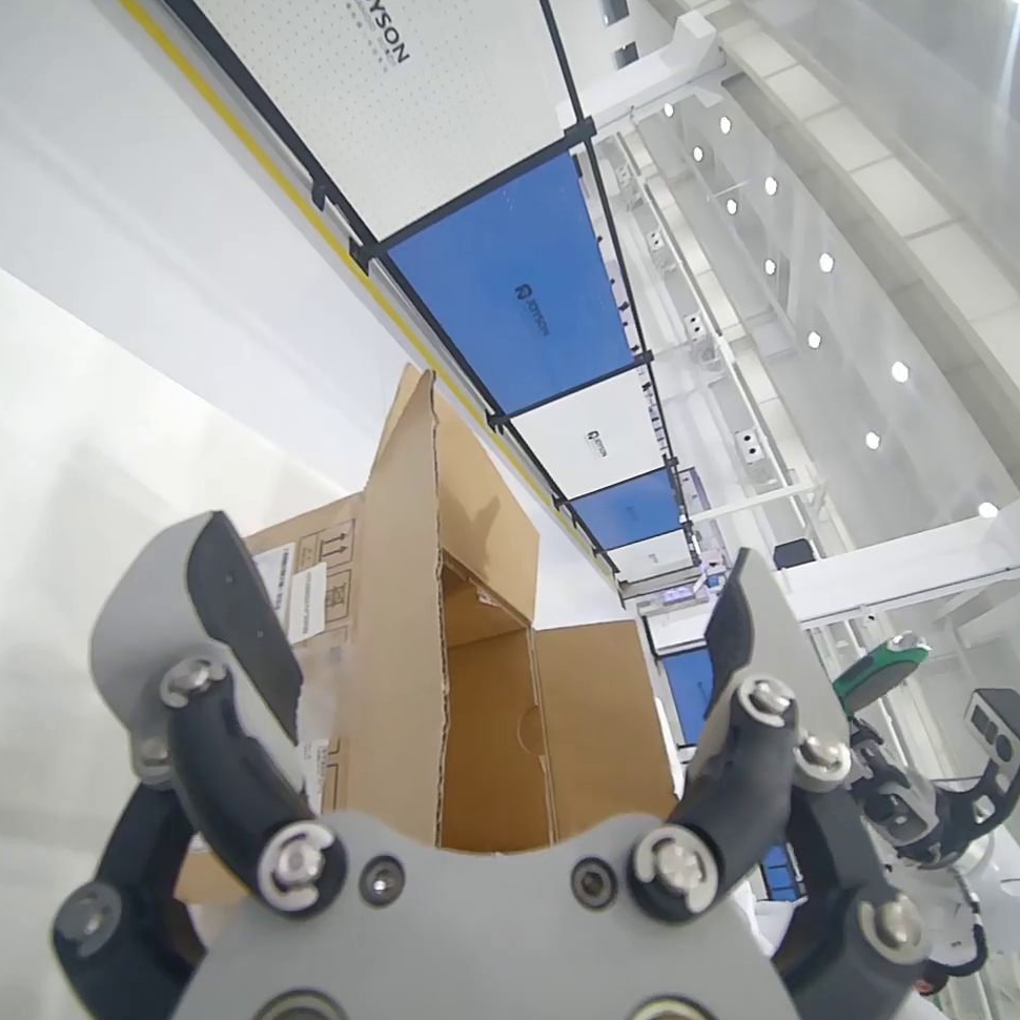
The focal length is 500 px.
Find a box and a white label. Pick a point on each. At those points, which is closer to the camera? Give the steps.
Box: pixel (481, 730), depth ~ 54.6 cm
White label: pixel (308, 587), depth ~ 33.0 cm
Comparison: 33.0 < 54.6
Closer to the camera: white label
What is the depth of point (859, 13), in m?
4.584
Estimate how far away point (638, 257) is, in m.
6.749
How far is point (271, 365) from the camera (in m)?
1.558
